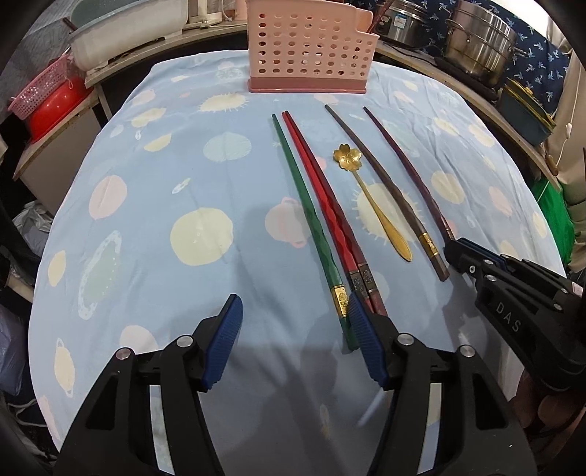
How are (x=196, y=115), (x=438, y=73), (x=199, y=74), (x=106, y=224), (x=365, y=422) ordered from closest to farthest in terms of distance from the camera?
(x=365, y=422), (x=106, y=224), (x=196, y=115), (x=199, y=74), (x=438, y=73)

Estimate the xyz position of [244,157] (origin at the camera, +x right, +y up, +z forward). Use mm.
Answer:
(-45, 72, 191)

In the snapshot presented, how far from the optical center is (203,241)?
0.471 ft

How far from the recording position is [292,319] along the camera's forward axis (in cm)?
12.2

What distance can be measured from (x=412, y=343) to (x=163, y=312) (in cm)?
13.2

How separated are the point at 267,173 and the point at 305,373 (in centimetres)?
15.0

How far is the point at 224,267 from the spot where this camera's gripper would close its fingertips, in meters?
0.046

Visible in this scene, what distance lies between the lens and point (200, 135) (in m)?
0.205

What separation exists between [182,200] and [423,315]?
196 millimetres

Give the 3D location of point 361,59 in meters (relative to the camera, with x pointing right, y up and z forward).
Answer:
(0.099, 0.259, 0.242)

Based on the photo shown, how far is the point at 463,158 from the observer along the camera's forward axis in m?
0.228

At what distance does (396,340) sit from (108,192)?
0.246 metres

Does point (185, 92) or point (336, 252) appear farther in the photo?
point (185, 92)

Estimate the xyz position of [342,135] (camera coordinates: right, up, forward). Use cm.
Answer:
(5.2, 10.9, 21.9)

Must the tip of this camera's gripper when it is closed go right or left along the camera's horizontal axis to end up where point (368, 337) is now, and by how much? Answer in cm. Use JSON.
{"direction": "right", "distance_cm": 3.2}

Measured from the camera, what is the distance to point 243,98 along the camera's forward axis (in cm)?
25.1

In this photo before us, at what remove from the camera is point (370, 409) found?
94 millimetres

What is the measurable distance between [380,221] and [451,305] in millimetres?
86

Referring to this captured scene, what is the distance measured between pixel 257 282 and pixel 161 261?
0.223 ft

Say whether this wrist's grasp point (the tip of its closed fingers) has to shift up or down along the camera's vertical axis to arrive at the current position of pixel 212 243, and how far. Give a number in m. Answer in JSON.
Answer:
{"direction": "up", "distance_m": 0.031}

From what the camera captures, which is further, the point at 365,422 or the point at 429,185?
the point at 429,185

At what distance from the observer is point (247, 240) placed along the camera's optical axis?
147 mm

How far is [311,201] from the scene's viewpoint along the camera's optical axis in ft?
0.554

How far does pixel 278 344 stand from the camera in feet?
0.372

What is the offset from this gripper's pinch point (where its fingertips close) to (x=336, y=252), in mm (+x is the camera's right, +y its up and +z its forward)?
(28, 25, 16)

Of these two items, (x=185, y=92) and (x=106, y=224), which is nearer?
(x=106, y=224)

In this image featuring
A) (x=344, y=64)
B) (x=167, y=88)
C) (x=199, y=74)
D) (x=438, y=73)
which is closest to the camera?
(x=344, y=64)
